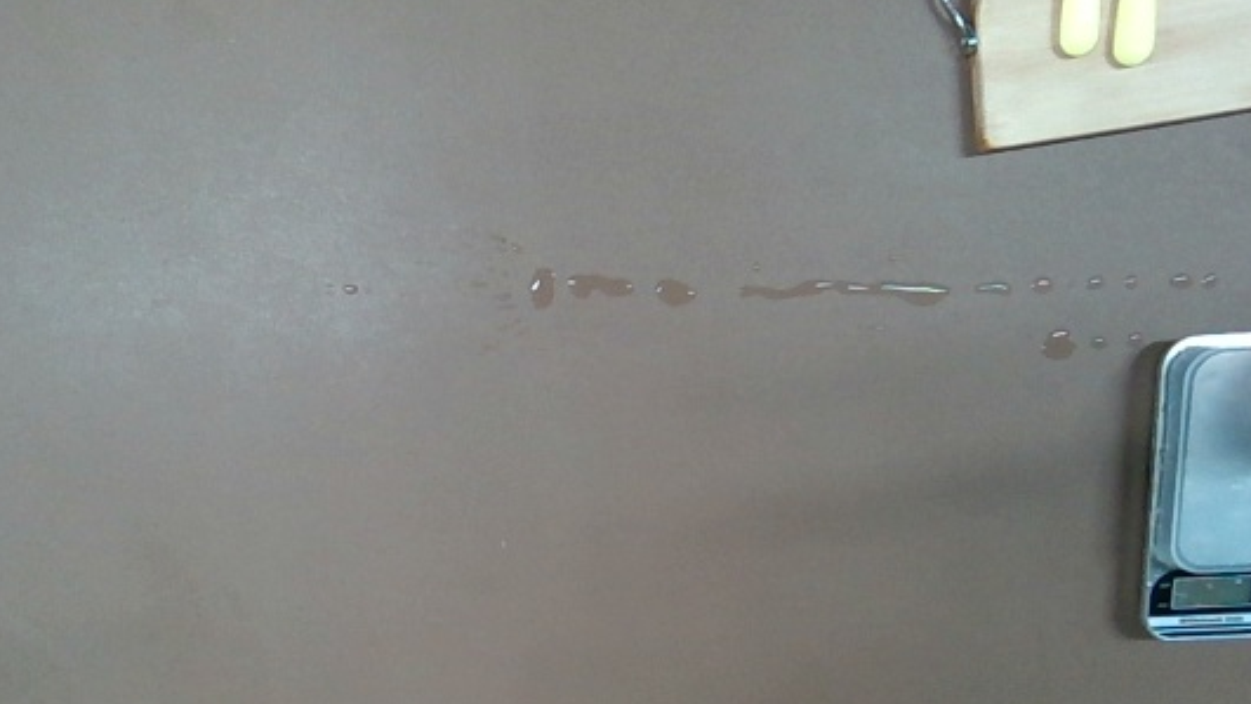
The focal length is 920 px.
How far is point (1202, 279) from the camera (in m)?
0.58
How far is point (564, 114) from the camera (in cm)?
57.6
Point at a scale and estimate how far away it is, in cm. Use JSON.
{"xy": [1212, 434], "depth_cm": 56.4}
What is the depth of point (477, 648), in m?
0.65
